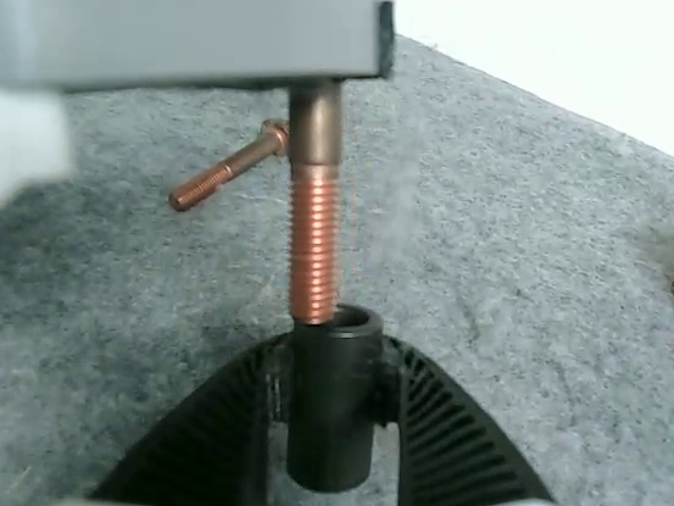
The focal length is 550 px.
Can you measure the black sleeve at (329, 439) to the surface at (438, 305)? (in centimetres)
approximately 12.3cm
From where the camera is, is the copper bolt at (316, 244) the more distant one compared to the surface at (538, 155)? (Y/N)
N
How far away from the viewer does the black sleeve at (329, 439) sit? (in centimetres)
approximately 11.1cm
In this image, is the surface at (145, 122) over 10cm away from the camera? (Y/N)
Y
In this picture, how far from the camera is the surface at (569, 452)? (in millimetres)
approximately 187mm
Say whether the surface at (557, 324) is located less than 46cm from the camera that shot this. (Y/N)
Y
